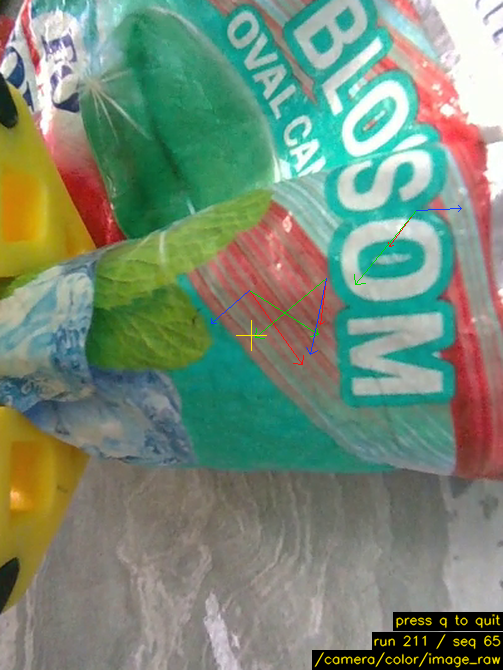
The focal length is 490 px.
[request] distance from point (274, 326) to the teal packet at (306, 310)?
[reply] about 0.4 centimeters
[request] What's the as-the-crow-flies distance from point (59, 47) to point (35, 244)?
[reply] about 4.0 centimeters
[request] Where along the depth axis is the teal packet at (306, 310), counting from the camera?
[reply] about 5.4 centimeters
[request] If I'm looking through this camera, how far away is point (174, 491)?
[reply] about 10.6 centimeters
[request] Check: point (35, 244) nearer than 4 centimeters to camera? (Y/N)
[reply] N
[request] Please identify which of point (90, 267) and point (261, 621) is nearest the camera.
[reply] point (90, 267)
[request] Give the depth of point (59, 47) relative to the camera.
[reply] about 8.4 centimeters
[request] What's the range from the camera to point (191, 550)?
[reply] about 10.1 centimeters
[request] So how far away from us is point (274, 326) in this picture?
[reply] about 5.5 centimeters
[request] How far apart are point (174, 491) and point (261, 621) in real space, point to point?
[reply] about 3.1 centimeters
